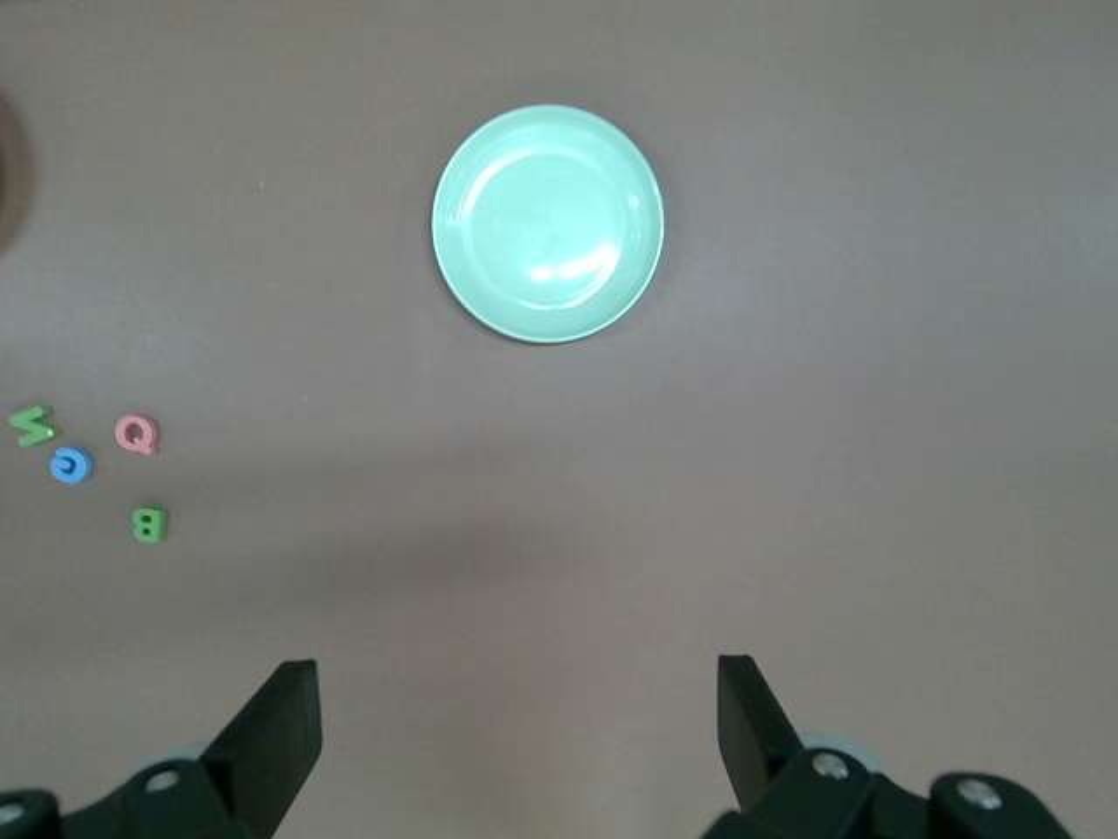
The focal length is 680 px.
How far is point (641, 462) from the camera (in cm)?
61.8
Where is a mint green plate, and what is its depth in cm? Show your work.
Position in the image: (549, 208)
Edges: (548, 105), (548, 341)
Span in the image = 341 − 105 = 236 px
Actual span ≈ 19.7 cm
Distance from the camera = focal length × actual span / span in the image = 680 × 19.7 / 236 = 56.8 cm
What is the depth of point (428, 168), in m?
0.590
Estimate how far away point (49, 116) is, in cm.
58.2
